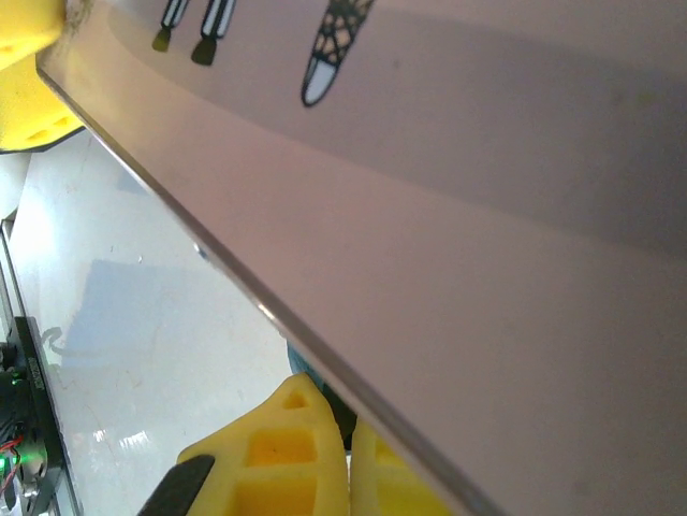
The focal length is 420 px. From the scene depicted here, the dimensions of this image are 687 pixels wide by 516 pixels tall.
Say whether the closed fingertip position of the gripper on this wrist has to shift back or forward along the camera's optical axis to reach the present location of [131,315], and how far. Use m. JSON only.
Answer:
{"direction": "forward", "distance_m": 0.169}

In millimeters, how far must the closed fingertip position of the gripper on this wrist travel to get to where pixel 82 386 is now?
294

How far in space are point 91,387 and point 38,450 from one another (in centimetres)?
9.2

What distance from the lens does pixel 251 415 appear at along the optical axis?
0.08 m

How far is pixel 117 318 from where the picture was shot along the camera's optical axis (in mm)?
278

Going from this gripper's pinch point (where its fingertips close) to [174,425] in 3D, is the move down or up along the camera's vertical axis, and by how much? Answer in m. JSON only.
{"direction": "down", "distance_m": 0.051}

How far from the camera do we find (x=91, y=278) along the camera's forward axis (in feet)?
1.05

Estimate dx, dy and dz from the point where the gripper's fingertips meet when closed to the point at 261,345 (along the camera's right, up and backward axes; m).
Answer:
(-0.034, -0.002, -0.078)

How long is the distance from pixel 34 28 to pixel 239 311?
0.12 meters

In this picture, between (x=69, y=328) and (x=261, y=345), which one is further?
(x=69, y=328)

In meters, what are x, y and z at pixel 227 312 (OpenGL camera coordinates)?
(-0.052, -0.025, -0.192)

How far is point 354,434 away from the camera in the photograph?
0.232 feet

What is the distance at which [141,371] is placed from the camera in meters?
0.24

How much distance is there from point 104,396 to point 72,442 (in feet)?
0.22

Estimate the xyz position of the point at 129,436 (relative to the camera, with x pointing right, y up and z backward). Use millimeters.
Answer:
(-125, -105, -246)

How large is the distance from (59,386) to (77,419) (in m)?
0.05

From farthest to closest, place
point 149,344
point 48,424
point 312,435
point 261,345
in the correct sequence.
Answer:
point 48,424, point 149,344, point 261,345, point 312,435

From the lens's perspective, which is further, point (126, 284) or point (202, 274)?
point (126, 284)

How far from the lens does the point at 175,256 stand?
0.761 feet

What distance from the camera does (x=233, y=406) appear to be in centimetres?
18.0

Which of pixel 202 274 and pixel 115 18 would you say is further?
pixel 202 274

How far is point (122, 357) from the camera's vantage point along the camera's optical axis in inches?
10.39

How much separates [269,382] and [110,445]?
0.17 metres

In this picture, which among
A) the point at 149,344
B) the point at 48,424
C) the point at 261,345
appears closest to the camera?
the point at 261,345

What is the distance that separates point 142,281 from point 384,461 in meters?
0.23

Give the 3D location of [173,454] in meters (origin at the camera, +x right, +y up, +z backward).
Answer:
(-0.084, -0.098, -0.210)

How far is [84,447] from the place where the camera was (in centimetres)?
29.0
